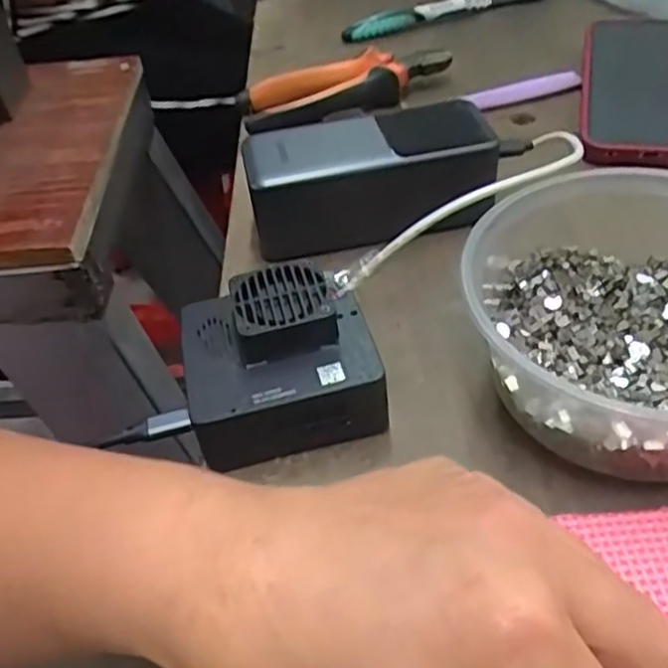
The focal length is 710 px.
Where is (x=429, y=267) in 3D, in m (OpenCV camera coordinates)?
(0.051, -0.035, 0.380)

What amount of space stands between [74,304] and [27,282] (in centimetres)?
3.4

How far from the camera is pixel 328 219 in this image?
0.376 meters

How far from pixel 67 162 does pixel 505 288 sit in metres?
0.388

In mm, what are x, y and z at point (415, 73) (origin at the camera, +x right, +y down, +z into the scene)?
(57, -184, 500)

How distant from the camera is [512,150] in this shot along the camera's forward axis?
0.377 metres

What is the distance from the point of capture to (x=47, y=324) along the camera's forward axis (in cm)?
52.4

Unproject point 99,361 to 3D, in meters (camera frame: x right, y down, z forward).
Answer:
(-0.187, 0.022, 0.566)

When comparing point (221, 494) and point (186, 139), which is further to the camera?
point (186, 139)

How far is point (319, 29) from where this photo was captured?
0.617 metres

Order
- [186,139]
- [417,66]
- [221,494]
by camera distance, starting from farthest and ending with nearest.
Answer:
[186,139]
[417,66]
[221,494]

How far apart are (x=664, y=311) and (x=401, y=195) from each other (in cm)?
14.1

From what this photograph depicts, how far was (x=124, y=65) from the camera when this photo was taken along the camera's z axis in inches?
26.78

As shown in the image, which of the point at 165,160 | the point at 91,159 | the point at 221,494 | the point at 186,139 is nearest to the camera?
the point at 221,494

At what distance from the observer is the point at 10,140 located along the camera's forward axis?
0.607 metres

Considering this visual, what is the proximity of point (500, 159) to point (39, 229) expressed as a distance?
314mm

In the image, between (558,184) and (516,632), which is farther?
(558,184)

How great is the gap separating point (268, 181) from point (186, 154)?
2.328 ft

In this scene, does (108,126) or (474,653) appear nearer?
(474,653)

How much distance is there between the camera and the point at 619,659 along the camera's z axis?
0.536 ft

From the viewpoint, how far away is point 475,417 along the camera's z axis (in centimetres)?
29.8

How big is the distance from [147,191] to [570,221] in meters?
0.531

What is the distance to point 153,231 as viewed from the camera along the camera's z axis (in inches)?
32.35
